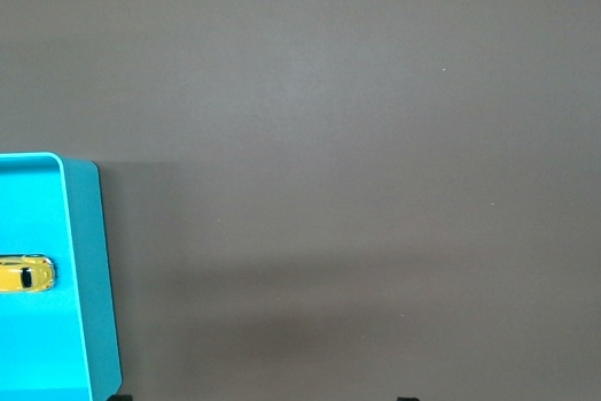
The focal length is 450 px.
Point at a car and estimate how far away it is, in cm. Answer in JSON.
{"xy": [9, 276], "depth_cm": 53.7}
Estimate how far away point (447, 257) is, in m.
0.570
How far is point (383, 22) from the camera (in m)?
0.517
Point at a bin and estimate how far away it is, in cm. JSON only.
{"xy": [85, 290], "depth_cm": 49.7}
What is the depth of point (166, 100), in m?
0.534
